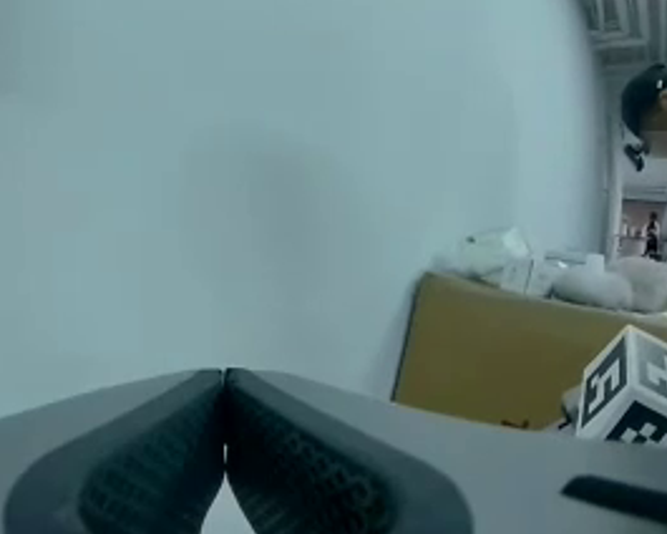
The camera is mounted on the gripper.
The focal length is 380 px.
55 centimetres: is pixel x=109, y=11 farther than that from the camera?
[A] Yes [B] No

[B] No

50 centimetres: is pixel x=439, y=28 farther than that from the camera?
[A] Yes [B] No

[A] Yes

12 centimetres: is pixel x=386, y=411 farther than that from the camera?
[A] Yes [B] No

[B] No

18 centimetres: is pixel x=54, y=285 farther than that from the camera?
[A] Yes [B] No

[A] Yes

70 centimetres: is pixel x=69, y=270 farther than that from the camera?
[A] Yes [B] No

[B] No

